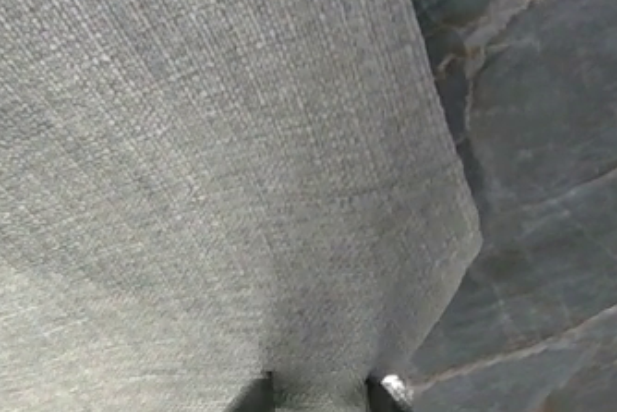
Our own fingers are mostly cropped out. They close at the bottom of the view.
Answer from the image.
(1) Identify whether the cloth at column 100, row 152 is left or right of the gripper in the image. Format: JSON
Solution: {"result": "left"}
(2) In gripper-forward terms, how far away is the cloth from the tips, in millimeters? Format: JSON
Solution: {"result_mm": 18}
